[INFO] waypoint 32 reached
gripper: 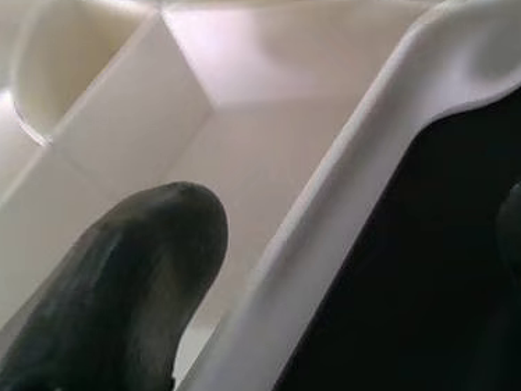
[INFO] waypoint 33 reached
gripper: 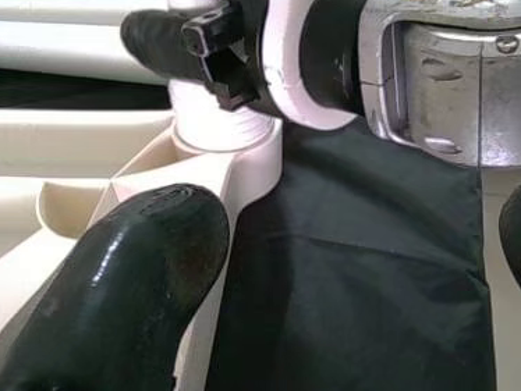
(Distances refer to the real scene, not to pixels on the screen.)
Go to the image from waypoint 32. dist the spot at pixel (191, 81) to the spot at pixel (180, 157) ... 2.4 centimetres
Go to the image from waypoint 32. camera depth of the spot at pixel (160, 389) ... 7.4 centimetres
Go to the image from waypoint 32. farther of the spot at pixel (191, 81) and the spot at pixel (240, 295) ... the spot at pixel (191, 81)
